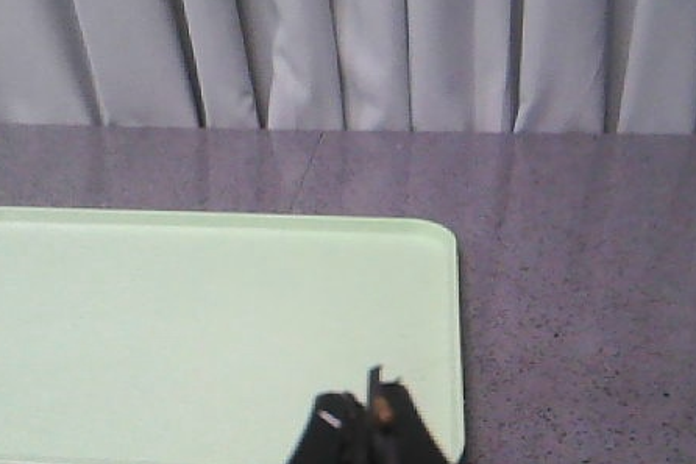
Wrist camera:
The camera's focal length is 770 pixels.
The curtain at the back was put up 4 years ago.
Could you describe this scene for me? A pale green tray with a raised rim and rounded corner lies on a speckled, purplish-grey surface. Behind it hangs a light grey pleated curtain, and the dark tips of a gripper poke in from the bottom.
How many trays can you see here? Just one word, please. One
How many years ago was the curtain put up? The curtain was put up 4 years ago.
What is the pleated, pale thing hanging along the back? A curtain.
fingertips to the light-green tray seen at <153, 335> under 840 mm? Yep
